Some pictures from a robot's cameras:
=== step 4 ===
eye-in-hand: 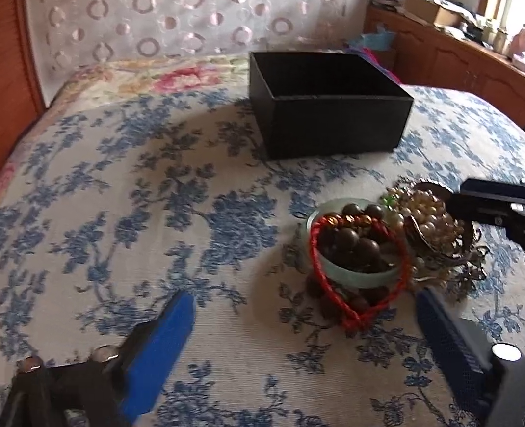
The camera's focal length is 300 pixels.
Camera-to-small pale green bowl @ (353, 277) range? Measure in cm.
It's about 15.0 centimeters away.
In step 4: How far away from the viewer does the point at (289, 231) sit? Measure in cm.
Somewhere near 19.8 centimeters.
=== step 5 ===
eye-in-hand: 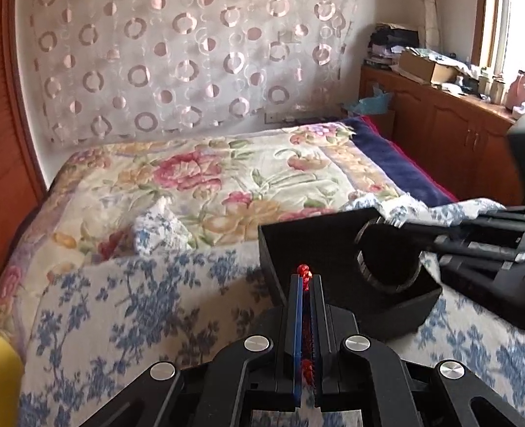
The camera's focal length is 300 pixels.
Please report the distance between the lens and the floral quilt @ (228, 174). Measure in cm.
Estimated at 109.6 centimeters.
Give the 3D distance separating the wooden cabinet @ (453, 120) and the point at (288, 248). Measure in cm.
Approximately 151.3 centimeters.
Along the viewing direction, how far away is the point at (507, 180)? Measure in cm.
Roughly 105.9 centimeters.
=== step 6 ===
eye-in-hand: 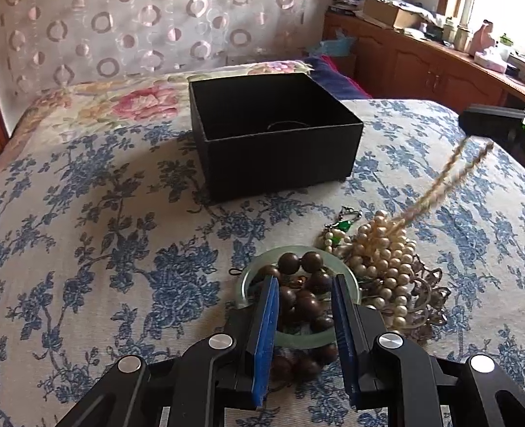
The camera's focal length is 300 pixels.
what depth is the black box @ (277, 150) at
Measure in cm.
The depth is 21.8 centimeters.
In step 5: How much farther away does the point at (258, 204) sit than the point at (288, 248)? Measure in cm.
The gap is 61.1 centimeters.
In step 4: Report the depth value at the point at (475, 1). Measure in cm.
Looks like 123.7 centimeters.
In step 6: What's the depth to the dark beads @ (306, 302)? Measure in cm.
The depth is 15.1 centimeters.
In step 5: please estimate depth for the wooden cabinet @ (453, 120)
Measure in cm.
Approximately 132.1 centimeters.
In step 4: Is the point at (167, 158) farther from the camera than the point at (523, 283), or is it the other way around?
Probably the point at (167, 158).
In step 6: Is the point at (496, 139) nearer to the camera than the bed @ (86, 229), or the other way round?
The point at (496, 139).
